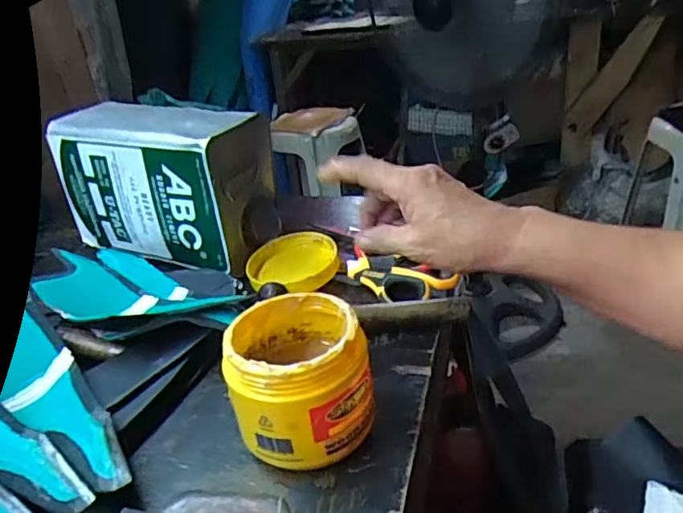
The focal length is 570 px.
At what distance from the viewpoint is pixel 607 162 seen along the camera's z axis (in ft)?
5.91

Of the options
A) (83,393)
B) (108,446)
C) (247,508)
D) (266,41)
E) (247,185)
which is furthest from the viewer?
(266,41)

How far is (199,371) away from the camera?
471mm

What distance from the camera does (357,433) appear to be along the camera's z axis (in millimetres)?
376

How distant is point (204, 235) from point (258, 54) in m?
1.81

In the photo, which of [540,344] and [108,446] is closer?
[108,446]

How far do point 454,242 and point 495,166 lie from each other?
1696 mm

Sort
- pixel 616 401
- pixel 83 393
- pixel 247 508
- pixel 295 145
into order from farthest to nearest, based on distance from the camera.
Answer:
1. pixel 295 145
2. pixel 616 401
3. pixel 83 393
4. pixel 247 508

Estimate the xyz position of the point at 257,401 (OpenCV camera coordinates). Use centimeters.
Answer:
(-5.1, 8.8, 34.8)

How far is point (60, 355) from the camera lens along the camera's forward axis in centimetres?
47.6

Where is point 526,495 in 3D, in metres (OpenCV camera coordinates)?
(0.229, 0.295, 0.708)

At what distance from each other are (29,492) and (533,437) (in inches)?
25.62

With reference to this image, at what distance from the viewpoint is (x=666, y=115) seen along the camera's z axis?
1419 mm

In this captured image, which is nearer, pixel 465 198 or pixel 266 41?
pixel 465 198

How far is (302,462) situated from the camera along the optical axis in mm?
368

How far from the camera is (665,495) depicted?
0.50 metres

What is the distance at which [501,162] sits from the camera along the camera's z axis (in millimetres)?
1974

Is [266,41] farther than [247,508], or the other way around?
[266,41]

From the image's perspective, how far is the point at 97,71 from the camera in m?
2.14

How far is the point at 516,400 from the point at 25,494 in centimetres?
63.6

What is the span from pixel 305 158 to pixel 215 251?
46.13 inches

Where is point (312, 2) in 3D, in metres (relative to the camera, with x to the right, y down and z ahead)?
(-0.137, -1.186, 2.681)

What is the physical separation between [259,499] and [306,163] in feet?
4.79
